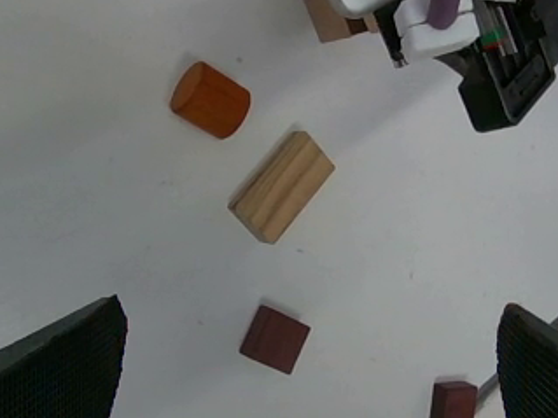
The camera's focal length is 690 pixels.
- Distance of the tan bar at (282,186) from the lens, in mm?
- I'd estimate 377mm.
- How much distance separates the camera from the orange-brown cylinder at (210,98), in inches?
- It's about 13.4in away.
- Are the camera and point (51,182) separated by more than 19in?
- No
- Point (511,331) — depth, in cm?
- 13.2cm.
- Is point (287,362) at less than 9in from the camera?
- No
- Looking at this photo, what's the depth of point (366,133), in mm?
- Close to 421mm.
